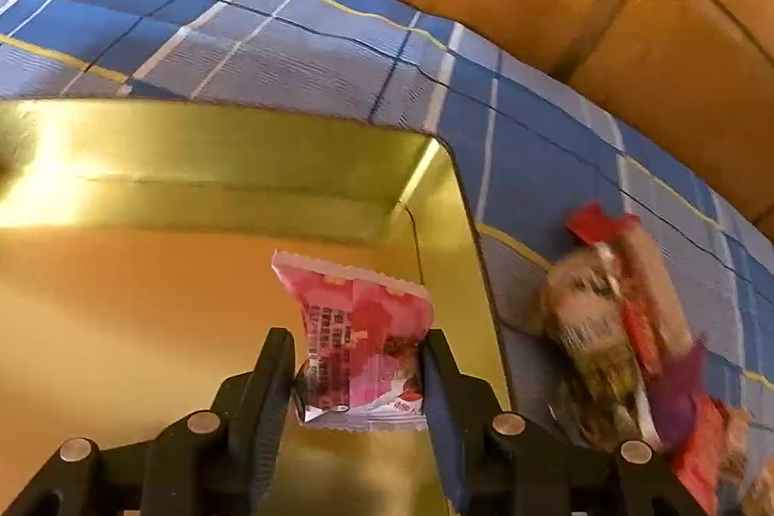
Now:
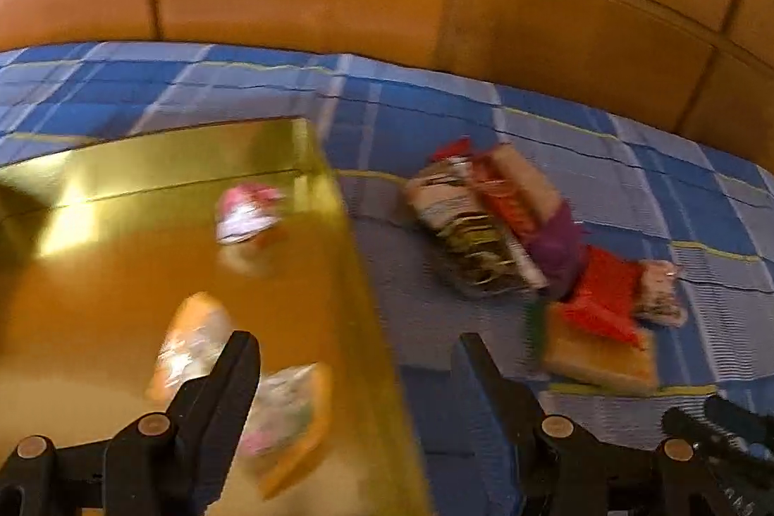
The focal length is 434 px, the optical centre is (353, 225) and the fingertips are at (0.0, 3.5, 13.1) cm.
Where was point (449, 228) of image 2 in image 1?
[593, 365]
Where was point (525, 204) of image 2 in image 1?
[653, 323]
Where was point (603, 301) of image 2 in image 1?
[700, 468]
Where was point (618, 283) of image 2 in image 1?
[712, 443]
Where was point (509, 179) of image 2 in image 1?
[640, 281]
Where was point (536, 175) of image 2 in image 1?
[667, 282]
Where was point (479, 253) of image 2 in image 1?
[615, 406]
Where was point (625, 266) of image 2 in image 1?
[716, 415]
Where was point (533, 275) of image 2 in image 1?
[648, 427]
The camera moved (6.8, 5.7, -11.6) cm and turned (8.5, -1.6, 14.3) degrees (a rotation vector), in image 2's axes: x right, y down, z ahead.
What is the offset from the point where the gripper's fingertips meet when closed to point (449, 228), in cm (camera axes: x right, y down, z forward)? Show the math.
Same point in image 1: (593, 365)
Lens distortion: too large to triangulate
Depth by eye ≈ 27.8 cm
Right of the camera ≈ 6.3 cm
Down from the camera ≈ 0.2 cm
Offset = (right, down, depth) − fingertips = (6.3, 0.2, 27.8) − (0.0, 3.5, 13.1) = (6.3, -3.3, 14.7) cm
Is that point where the fingertips would close? no
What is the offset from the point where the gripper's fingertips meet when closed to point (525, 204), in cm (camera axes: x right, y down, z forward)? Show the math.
Same point in image 1: (653, 323)
Lens distortion: too large to triangulate
Depth by eye ≈ 32.4 cm
Right of the camera ≈ 13.6 cm
Down from the camera ≈ -1.6 cm
Offset = (right, down, depth) − fingertips = (13.6, -1.6, 32.4) − (0.0, 3.5, 13.1) = (13.6, -5.1, 19.3) cm
Is that point where the fingertips would close? no
